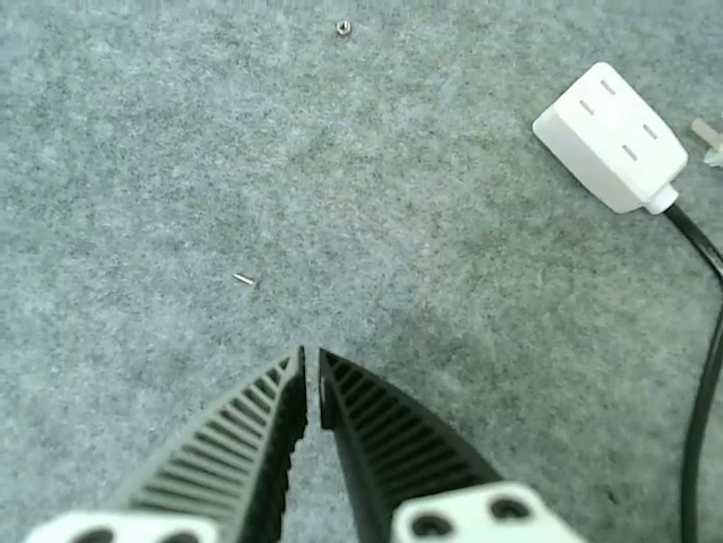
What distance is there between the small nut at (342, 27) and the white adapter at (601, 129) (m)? 0.094 metres
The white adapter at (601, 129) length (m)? 0.050 metres
